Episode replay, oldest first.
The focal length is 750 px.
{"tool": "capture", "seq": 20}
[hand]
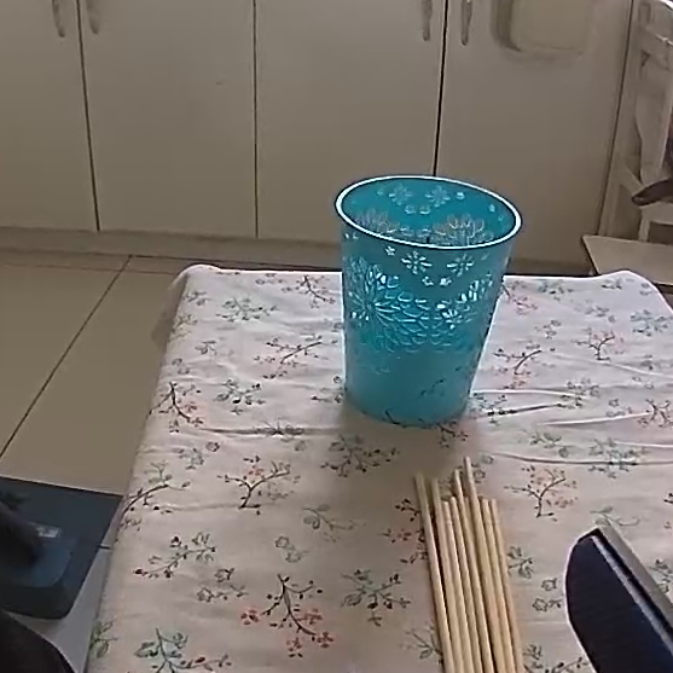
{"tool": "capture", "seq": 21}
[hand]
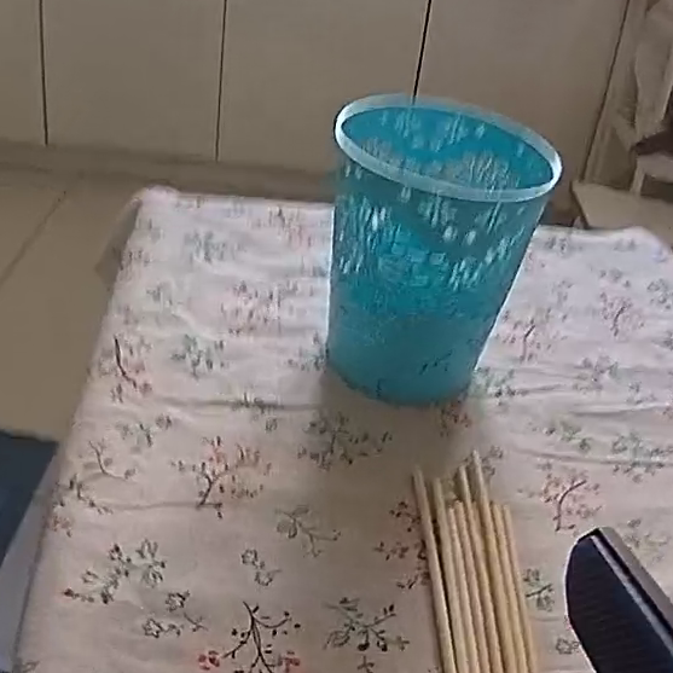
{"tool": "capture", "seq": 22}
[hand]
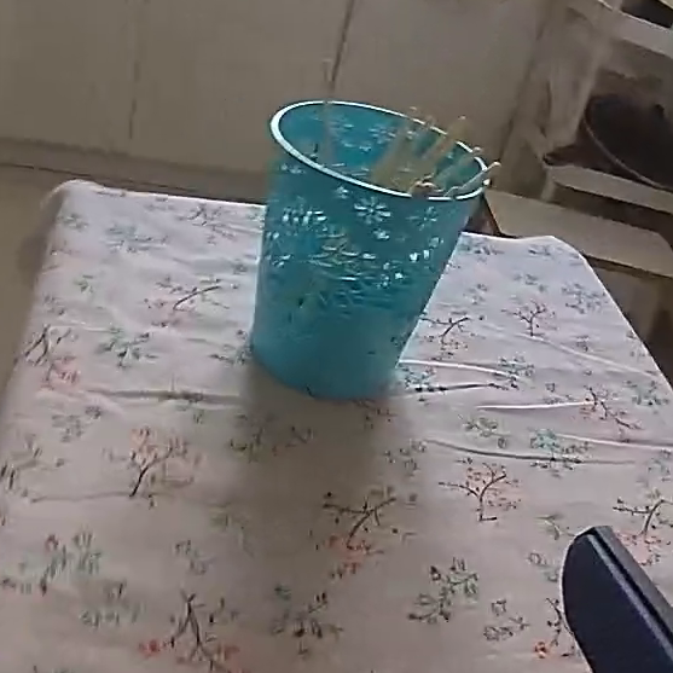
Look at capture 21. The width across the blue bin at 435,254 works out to 11cm.
